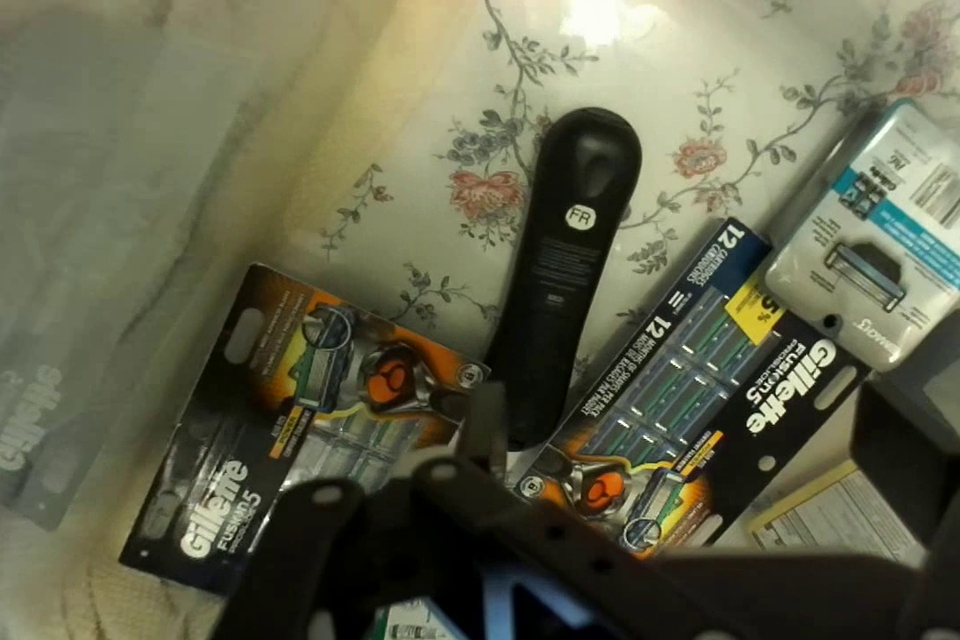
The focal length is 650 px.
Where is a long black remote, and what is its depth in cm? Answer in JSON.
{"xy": [588, 167], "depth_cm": 31.1}
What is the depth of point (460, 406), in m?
0.35
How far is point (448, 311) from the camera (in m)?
0.36
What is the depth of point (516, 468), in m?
0.40
